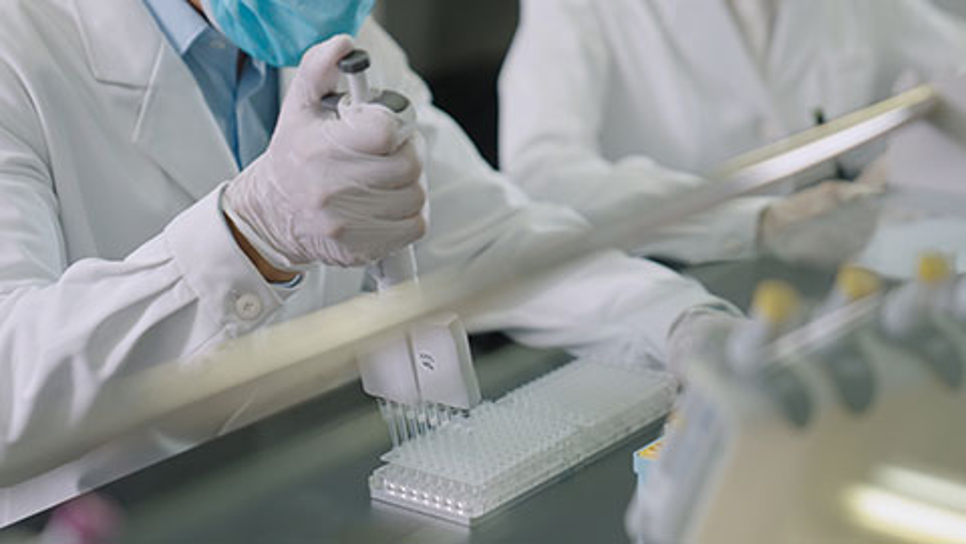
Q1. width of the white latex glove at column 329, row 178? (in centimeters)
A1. 11.5 cm

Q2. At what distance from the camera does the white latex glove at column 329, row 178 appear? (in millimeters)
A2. 1230 mm

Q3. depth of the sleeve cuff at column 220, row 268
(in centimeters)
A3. 124.8 cm

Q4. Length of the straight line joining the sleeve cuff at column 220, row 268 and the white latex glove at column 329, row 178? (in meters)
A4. 0.094 m

